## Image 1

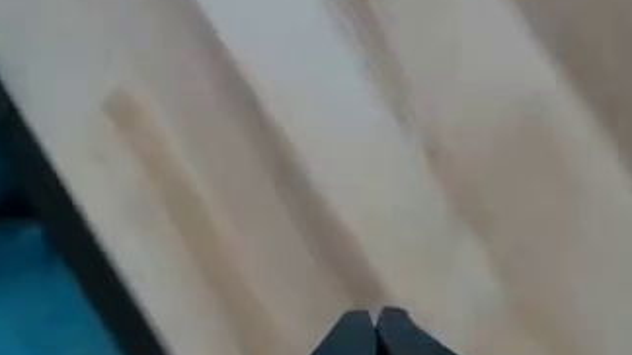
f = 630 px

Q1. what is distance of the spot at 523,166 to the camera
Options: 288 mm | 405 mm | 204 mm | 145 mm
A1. 204 mm

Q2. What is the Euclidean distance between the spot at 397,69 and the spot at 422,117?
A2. 19 mm

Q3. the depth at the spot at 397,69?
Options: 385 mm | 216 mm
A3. 216 mm

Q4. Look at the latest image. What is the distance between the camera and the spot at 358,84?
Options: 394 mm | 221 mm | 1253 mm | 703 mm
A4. 221 mm

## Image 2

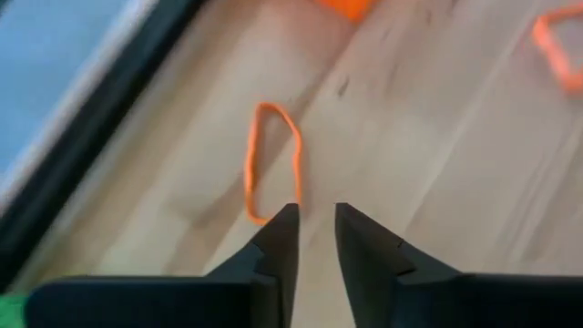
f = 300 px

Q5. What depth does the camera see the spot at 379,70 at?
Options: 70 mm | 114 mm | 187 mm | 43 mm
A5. 187 mm

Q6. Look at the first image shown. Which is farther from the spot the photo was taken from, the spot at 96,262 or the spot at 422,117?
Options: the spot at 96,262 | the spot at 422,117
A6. the spot at 96,262

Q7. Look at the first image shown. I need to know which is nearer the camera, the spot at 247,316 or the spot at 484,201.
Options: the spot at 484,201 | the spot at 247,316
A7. the spot at 484,201

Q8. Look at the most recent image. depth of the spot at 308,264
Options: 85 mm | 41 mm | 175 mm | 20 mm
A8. 175 mm

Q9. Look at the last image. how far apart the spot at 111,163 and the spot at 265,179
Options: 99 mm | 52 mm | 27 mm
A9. 99 mm

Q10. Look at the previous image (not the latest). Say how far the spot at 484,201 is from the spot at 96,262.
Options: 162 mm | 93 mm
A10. 162 mm

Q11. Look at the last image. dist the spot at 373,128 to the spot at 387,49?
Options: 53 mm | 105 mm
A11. 53 mm

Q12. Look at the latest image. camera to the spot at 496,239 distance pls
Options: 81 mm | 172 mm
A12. 172 mm

